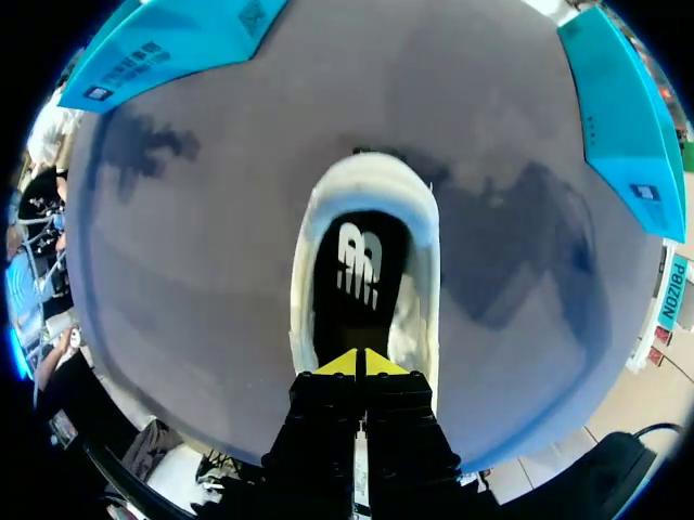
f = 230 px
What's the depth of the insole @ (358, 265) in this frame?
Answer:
Relative to the camera, the insole @ (358, 265) sits at a depth of 15.0 centimeters.
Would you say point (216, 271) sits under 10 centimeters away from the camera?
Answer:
no
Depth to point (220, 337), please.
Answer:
From where the picture was taken, point (220, 337) is about 20.9 centimeters away.
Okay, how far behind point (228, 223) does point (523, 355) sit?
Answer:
Subtracting the depth of point (228, 223) from that of point (523, 355) gives 4.4 centimeters.
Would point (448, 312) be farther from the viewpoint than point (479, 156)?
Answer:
yes
